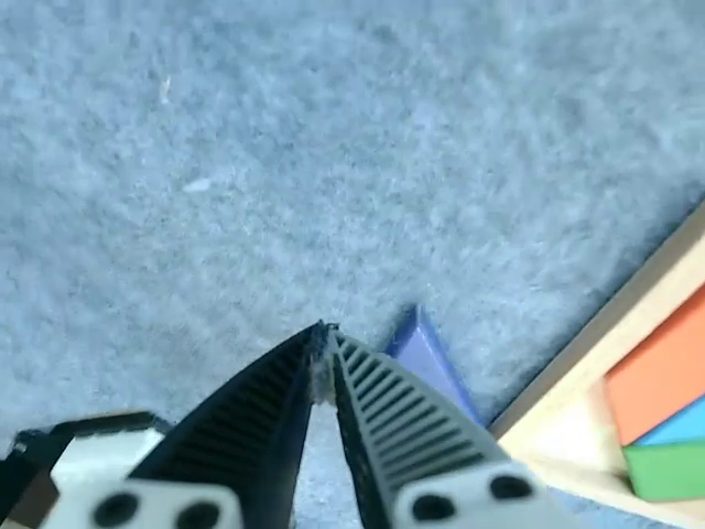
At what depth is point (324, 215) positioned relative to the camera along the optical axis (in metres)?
0.130

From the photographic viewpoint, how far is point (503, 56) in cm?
10.1

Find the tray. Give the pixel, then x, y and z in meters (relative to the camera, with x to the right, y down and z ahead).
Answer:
(617, 332), at (0.068, 0.017, 0.129)

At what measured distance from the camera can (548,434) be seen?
0.165m

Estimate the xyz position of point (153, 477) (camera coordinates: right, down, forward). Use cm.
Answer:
(-3.1, 3.3, 7.8)

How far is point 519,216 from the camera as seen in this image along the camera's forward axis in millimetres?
121

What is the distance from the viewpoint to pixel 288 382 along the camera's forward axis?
0.352ft

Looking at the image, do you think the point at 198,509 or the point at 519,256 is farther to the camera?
the point at 519,256

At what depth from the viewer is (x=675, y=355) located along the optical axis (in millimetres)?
128

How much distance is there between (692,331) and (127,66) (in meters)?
0.149

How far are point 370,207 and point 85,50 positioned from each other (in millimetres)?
75

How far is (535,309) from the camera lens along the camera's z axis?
138 mm

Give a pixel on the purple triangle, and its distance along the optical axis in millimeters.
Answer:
(432, 359), 146 millimeters

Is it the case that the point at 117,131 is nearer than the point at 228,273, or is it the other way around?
the point at 117,131

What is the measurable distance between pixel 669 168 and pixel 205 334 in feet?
0.457

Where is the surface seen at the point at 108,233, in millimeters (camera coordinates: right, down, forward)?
(-71, -10, 146)

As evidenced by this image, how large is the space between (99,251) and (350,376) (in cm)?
9.2

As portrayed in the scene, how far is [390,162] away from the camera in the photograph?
0.118 m

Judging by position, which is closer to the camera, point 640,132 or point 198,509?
point 198,509
